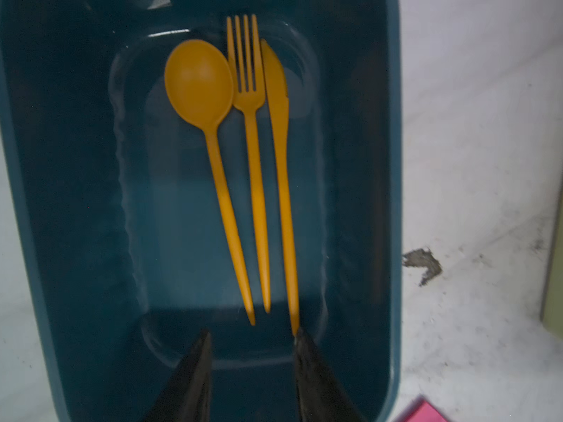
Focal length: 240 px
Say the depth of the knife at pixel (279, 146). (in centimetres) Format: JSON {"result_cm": 15.9}
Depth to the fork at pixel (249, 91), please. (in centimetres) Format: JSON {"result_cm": 15.1}
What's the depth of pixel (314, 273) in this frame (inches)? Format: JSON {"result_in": 6.9}
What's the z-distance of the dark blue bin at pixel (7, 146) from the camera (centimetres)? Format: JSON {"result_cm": 8.5}
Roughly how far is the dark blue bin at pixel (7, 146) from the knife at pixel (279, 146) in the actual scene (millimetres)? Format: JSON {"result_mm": 134}
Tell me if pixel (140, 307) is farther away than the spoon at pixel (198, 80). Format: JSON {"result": true}
